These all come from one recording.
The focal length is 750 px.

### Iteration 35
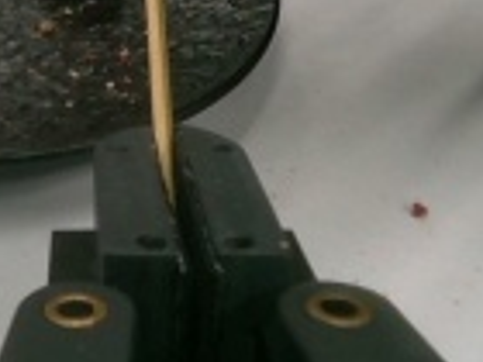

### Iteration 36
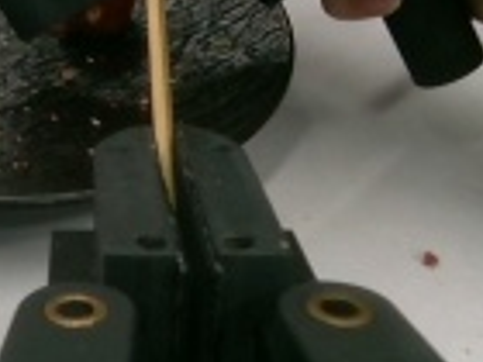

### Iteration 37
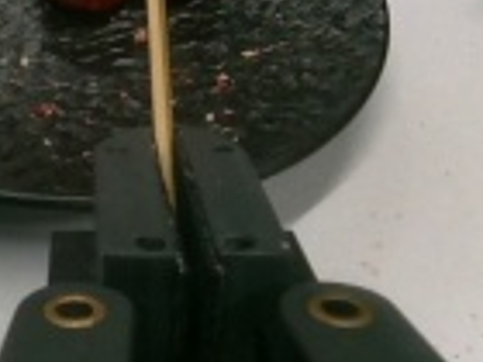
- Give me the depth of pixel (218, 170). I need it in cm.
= 9.5
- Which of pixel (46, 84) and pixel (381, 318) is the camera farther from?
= pixel (46, 84)
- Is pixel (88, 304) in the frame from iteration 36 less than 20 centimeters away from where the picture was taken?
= Yes
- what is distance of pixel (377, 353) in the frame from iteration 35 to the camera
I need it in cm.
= 6.8
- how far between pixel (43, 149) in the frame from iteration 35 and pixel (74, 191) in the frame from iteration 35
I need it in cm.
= 2.3
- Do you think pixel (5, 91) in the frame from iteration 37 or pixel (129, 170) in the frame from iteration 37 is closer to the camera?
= pixel (129, 170) in the frame from iteration 37
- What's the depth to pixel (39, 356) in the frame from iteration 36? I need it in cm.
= 6.3
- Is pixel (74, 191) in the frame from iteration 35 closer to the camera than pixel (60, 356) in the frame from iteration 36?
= No
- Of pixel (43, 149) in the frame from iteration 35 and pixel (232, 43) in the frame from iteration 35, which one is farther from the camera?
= pixel (232, 43) in the frame from iteration 35
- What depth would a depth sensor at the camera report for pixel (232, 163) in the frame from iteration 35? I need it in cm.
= 9.9
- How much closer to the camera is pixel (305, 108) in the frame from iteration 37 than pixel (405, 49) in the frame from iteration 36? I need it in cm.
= 4.6
